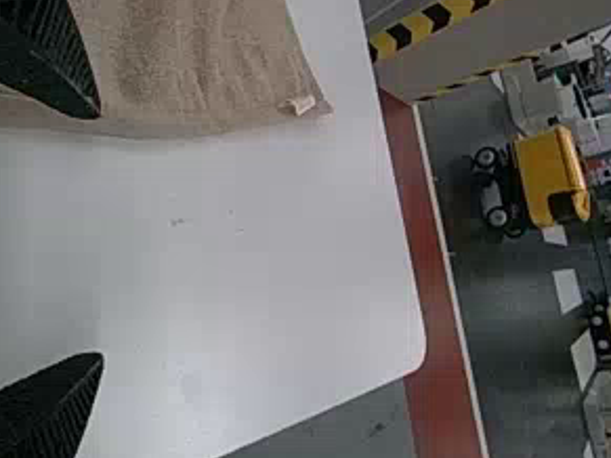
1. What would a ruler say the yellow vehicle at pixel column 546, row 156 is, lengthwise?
~2.3 feet.
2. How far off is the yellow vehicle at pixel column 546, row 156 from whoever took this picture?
~11.7 feet.
